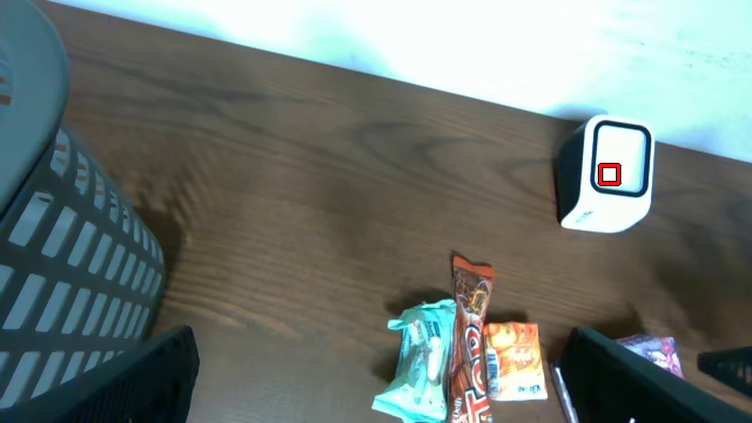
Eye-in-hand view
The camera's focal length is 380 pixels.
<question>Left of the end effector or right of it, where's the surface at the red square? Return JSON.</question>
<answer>{"result": "right"}</answer>
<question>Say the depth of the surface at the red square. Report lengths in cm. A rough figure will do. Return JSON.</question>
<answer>{"result_cm": 43}</answer>
